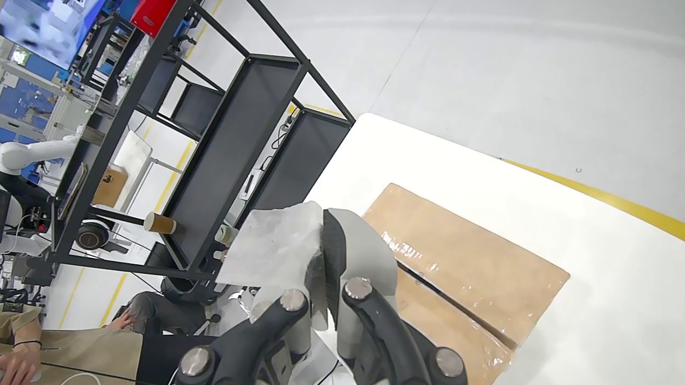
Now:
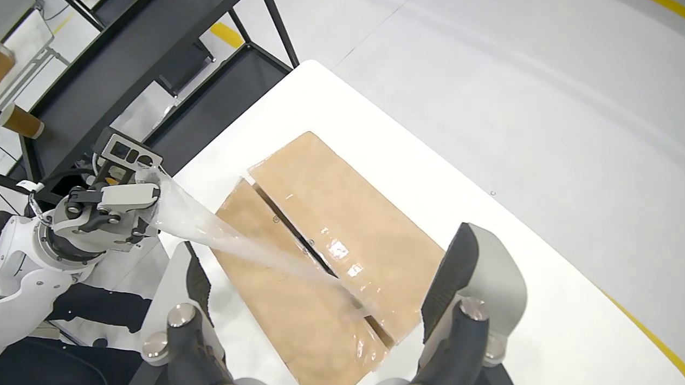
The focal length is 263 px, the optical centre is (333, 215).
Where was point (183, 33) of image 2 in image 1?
[262, 128]
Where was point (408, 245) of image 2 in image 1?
[506, 260]
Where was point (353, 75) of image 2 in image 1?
[394, 101]
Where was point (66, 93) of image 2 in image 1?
[187, 194]
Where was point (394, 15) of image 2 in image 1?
[416, 34]
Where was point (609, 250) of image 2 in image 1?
out of view
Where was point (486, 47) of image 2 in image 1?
[518, 30]
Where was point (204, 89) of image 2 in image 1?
[278, 157]
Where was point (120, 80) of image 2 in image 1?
[226, 175]
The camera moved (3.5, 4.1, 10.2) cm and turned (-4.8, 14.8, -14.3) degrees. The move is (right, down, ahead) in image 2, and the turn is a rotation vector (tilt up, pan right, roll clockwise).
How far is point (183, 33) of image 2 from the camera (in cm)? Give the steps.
Match in image 1: (262, 128)
Lens distortion: too large to triangulate
Estimated depth ≈ 61.9 cm
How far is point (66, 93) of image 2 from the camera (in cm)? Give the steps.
Match in image 1: (187, 194)
Lens distortion: too large to triangulate
Estimated depth ≈ 71.8 cm
